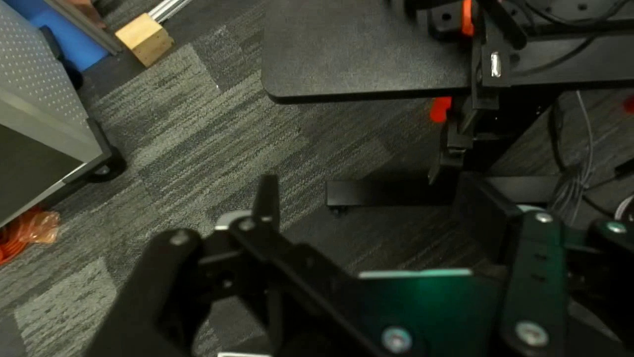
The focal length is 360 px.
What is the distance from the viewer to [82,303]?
125.0 cm

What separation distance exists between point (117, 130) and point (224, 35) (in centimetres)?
60.4

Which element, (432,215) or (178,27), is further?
(178,27)

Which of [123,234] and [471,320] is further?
[123,234]

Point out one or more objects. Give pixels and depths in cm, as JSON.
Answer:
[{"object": "carpet", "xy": [213, 119], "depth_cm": 144.9}]

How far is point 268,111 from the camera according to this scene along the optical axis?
55.87 inches

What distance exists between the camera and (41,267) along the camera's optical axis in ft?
4.375

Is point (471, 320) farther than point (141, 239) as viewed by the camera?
No

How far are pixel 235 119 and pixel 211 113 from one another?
0.365 ft

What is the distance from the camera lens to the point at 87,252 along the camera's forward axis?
1.323 metres

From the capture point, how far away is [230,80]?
150.3 centimetres

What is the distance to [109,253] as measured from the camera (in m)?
1.305

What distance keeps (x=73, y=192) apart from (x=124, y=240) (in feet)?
1.110

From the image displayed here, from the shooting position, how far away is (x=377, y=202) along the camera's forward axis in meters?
1.153

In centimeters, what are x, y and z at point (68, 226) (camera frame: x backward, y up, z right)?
(-138.2, -17.6, -94.9)

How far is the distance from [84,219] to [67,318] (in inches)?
13.85

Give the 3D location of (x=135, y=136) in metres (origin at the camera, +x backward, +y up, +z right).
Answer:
(-1.480, 0.176, -0.741)

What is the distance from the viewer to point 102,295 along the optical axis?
1249mm
